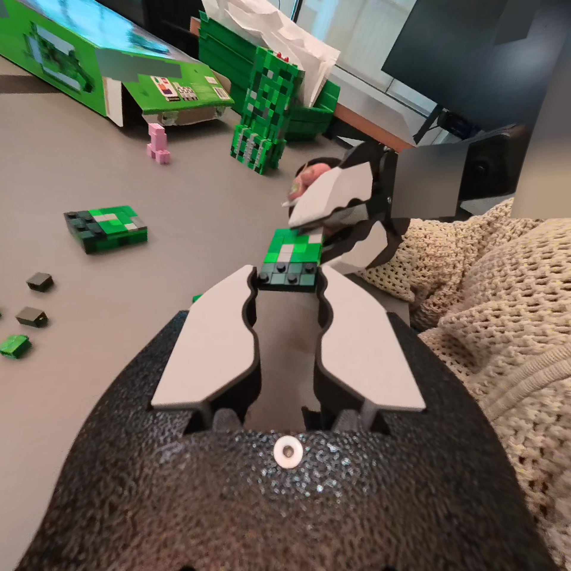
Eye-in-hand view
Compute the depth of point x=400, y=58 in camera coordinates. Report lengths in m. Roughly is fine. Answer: 2.04 meters
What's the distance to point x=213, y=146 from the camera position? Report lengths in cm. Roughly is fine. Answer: 41 centimeters
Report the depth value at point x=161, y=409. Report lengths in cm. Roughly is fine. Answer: 6 centimeters
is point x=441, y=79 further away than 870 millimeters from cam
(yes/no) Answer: yes
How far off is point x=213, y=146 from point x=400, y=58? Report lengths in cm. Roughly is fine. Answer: 260 centimeters
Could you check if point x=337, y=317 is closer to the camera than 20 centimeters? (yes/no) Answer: yes
